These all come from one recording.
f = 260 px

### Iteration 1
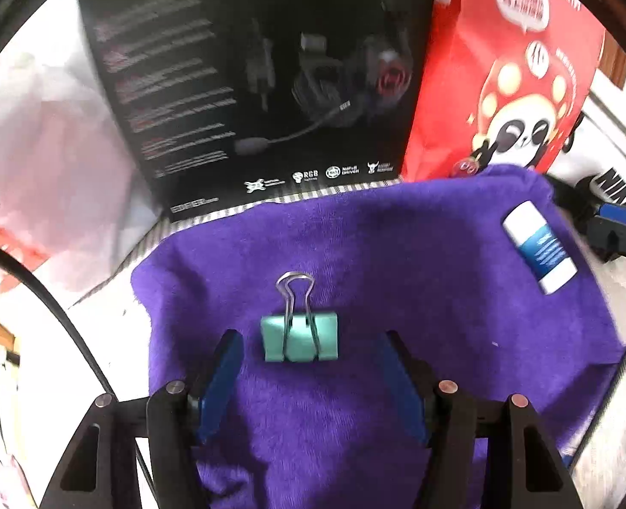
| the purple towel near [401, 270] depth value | 17.2 cm |
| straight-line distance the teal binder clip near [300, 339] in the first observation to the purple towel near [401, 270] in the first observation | 8.4 cm |

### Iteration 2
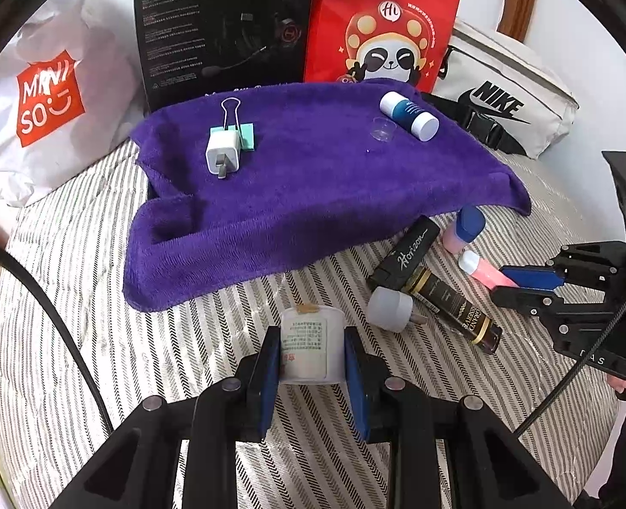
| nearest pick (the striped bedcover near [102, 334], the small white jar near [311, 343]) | the small white jar |
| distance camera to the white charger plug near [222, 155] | 19.0 cm |
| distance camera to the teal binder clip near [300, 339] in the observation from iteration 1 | 13.7 cm |

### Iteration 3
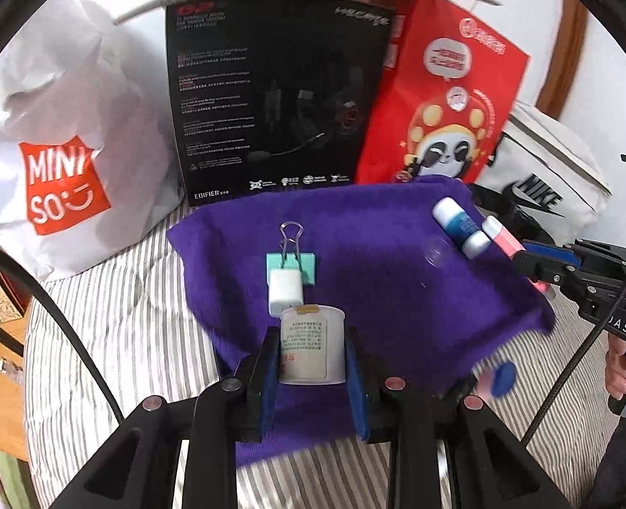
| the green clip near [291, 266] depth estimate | 22.0 cm |
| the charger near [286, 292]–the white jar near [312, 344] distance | 9.8 cm |

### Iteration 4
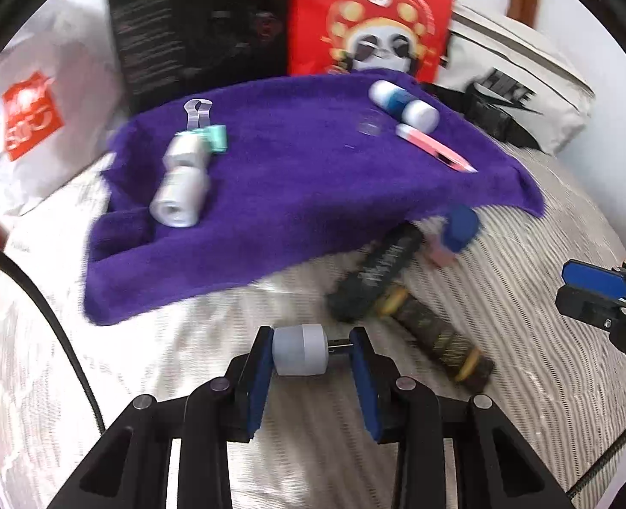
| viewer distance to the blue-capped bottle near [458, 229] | 13.3 cm |
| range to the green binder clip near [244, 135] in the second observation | 22.0 cm |

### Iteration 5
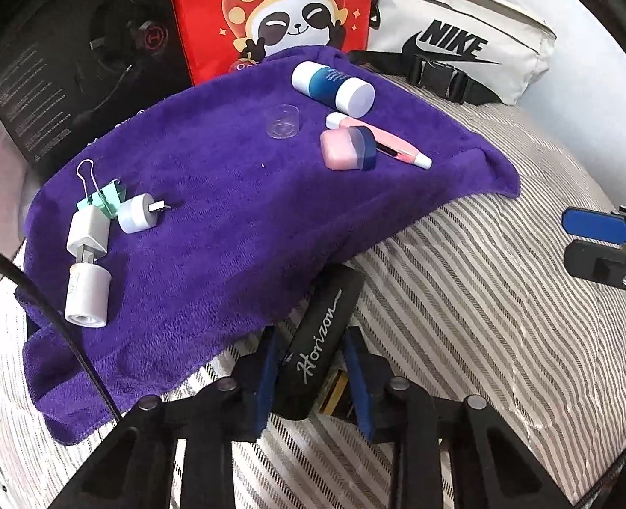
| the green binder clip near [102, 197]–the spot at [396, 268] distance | 20.8 cm |
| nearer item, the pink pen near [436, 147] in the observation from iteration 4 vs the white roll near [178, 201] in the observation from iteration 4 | the white roll |

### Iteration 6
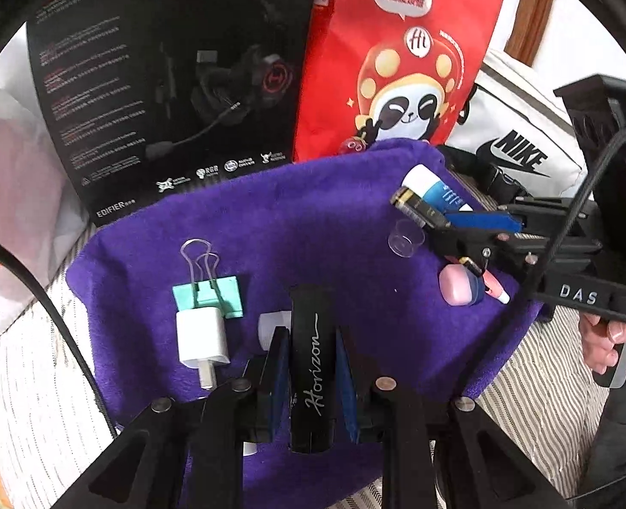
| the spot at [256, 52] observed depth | 14.7 cm |
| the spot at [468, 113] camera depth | 27.9 cm |
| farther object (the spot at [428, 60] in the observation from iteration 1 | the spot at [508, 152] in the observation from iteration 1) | the spot at [508, 152] in the observation from iteration 1 |
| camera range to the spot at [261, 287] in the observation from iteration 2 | 15.7 cm |
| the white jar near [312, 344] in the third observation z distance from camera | 9.6 cm |
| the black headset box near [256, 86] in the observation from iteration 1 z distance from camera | 13.1 cm |
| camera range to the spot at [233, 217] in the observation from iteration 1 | 15.8 cm |
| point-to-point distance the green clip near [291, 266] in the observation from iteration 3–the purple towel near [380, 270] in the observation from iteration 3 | 8.9 cm |
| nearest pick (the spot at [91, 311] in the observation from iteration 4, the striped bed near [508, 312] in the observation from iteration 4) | the spot at [91, 311] in the observation from iteration 4 |
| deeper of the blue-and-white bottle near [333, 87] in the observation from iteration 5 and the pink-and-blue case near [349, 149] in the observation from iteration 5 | the blue-and-white bottle |
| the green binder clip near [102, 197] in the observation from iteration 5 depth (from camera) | 14.3 cm |
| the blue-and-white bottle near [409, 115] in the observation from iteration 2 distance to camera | 26.5 cm |
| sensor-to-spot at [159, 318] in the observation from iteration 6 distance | 14.8 cm |
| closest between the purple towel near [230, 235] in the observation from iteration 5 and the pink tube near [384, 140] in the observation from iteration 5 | the purple towel |
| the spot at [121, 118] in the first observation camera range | 11.5 cm |
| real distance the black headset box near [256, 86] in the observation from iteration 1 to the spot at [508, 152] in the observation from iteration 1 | 22.0 cm |
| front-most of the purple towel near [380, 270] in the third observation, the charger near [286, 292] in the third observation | the charger |
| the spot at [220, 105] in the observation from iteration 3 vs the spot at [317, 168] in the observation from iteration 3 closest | the spot at [220, 105] in the observation from iteration 3 |
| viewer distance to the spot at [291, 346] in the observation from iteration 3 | 9.7 cm |
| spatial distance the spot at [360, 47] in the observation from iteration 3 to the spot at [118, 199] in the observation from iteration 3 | 25.9 cm |
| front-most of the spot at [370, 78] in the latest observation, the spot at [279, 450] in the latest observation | the spot at [279, 450] in the latest observation |
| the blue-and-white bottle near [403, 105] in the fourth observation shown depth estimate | 23.2 cm |
